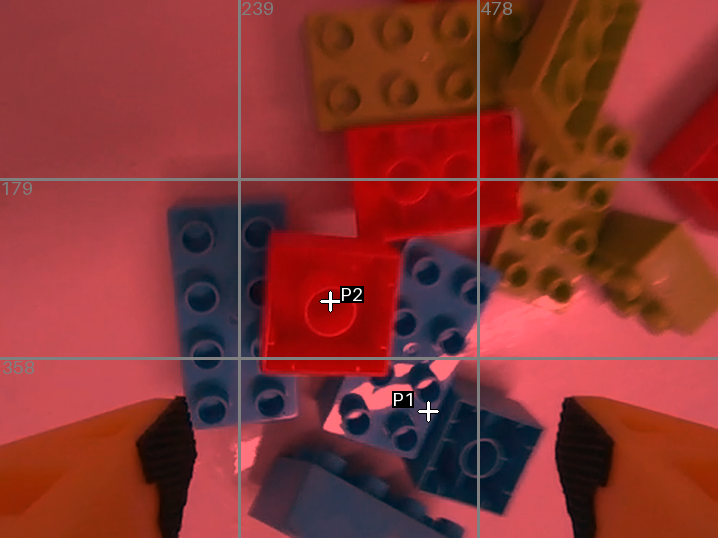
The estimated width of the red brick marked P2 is 3.2 cm.
